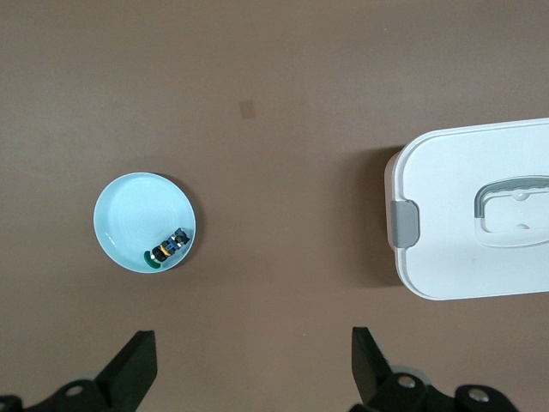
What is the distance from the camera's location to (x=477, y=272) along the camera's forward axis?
452 mm

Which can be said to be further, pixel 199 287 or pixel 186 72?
pixel 199 287

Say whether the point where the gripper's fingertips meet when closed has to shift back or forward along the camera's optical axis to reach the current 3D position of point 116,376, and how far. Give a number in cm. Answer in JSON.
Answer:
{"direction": "back", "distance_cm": 5.0}

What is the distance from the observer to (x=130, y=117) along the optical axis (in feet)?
1.904

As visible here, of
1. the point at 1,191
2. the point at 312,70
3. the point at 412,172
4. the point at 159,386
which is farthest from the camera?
the point at 159,386

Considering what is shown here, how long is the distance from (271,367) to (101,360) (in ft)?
1.118

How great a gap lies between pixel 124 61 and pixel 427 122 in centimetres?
53.1

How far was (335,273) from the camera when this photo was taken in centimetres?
61.9

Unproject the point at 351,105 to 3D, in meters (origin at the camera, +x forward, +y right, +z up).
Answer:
(0.569, 0.127, 0.179)

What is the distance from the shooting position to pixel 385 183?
21.49 inches

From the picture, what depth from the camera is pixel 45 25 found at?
55.8 centimetres

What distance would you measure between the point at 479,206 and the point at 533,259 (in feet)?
0.351

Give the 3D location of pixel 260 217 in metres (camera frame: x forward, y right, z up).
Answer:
(0.605, -0.031, -0.014)

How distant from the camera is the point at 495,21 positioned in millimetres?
542

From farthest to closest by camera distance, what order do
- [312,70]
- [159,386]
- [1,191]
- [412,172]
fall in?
1. [159,386]
2. [1,191]
3. [312,70]
4. [412,172]

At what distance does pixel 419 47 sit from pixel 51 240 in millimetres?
744

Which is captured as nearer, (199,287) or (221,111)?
(221,111)

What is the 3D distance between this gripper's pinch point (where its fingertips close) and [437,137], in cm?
37.0

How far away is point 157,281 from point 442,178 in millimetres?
517

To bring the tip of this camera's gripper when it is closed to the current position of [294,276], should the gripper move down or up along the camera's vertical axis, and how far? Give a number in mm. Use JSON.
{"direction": "down", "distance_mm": 63}

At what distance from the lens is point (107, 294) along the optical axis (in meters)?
0.637

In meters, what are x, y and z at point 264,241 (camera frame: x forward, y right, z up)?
(0.612, -0.023, -0.058)

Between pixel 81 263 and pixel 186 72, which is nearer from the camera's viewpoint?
pixel 186 72

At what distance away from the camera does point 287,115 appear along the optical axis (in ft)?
1.884

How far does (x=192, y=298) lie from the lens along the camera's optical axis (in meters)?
0.634

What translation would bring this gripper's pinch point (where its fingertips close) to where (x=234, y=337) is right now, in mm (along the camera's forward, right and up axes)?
(481, -73, -187)

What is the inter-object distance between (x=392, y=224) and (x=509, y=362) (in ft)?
1.473
